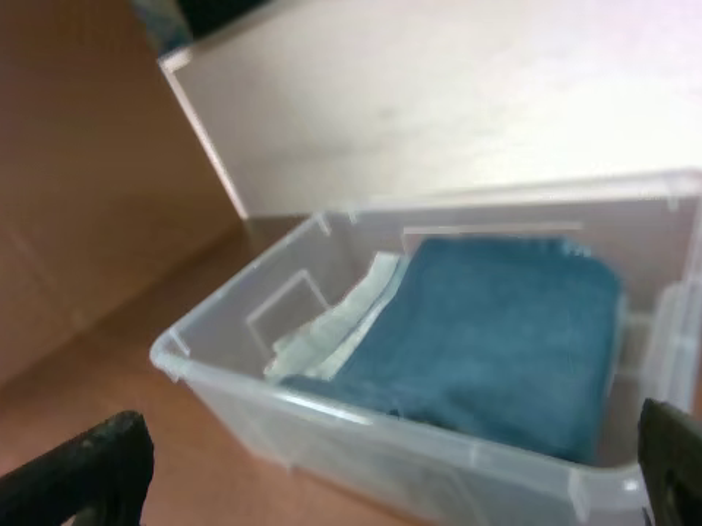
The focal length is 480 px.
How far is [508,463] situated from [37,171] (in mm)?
954

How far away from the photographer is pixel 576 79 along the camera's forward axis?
22.08 inches

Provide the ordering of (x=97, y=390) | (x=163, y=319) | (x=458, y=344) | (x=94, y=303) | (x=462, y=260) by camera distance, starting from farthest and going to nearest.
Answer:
(x=94, y=303) > (x=163, y=319) > (x=97, y=390) > (x=462, y=260) > (x=458, y=344)

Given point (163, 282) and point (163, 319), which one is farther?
point (163, 282)

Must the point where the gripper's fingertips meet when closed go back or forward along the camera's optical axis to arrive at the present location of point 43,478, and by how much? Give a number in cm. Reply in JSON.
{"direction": "back", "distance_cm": 2.4}

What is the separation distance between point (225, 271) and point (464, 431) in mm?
697

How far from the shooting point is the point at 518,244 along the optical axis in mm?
407

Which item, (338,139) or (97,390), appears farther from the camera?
(338,139)

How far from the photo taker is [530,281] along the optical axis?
372mm

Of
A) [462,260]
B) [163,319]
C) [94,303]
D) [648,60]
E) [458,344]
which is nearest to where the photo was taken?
[458,344]

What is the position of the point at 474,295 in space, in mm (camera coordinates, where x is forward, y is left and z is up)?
(382, -101, -27)

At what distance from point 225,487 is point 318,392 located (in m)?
0.173

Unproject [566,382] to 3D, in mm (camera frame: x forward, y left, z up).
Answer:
(299, -140, -77)

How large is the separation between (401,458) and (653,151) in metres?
0.506

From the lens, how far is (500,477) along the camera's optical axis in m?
0.198

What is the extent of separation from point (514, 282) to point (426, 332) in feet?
0.269

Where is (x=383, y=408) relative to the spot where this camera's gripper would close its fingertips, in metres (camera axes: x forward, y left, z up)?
(0.214, -0.017, -0.060)

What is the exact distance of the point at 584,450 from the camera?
272mm

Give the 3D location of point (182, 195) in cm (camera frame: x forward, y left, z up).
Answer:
(106.7, 37.1, 15.0)

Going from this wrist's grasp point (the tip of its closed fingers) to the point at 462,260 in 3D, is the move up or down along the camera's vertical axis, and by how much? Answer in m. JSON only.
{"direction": "up", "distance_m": 0.036}

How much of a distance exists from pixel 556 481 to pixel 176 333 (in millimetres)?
337

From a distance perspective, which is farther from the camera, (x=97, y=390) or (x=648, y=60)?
(x=97, y=390)

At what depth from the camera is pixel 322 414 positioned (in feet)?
0.887

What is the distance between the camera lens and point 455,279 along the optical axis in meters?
0.402

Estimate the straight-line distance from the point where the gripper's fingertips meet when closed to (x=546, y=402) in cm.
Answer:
23.2

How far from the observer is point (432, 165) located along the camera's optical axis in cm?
76.0

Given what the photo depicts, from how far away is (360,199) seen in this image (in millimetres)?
904
